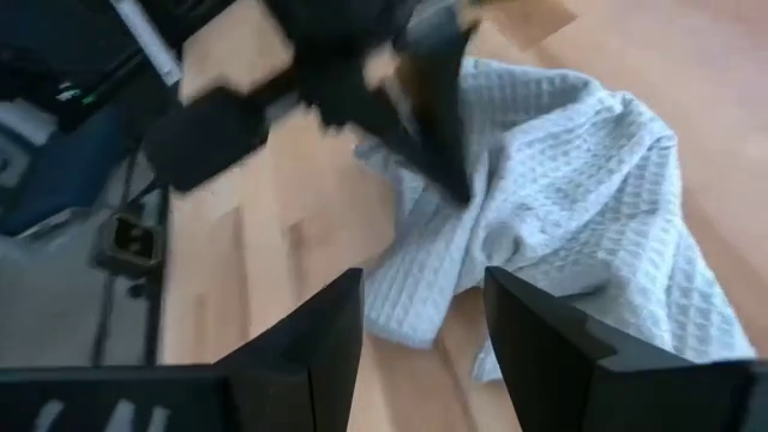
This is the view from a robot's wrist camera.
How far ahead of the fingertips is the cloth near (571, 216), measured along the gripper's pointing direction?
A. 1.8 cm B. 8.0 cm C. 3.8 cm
B. 8.0 cm
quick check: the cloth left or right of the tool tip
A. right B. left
A. right
